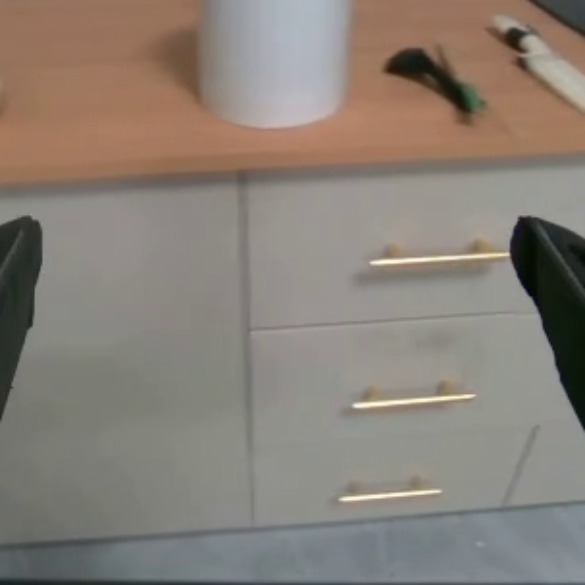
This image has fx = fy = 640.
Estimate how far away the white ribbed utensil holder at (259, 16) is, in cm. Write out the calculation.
True size ≈ 12.2 cm
Edge pixels: (203, 16), (349, 16)
Apparent size = 349 - 203 = 146 px
Distance = focal length * true size / apparent size = 640 * 12.2 / 146 = 53.5 cm
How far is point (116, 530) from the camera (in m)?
0.903
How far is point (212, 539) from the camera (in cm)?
98.1
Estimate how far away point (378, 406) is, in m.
0.729
